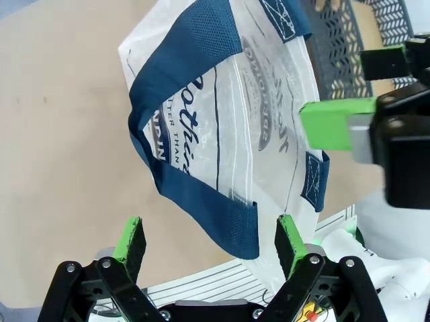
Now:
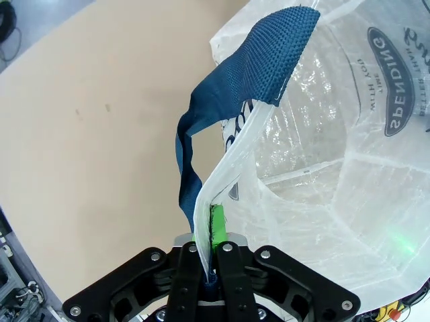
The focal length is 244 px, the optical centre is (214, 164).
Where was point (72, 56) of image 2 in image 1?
[20, 47]
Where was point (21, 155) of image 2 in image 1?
out of view
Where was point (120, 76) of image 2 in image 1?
[59, 72]
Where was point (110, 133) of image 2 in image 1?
[43, 126]
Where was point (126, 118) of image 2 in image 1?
[59, 113]
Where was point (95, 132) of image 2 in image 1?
[29, 123]
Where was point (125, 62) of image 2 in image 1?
[66, 60]
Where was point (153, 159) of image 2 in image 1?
[79, 154]
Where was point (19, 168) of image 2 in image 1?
out of view
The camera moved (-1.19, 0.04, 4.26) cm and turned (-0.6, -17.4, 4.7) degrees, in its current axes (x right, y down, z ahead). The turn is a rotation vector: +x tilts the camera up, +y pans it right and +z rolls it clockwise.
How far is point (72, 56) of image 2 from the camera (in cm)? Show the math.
In image 1: (20, 47)
Lens distortion: too large to triangulate
Depth ≈ 33.4 cm
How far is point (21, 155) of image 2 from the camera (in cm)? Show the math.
In image 1: out of view, so can't triangulate
Depth ≈ 37.4 cm
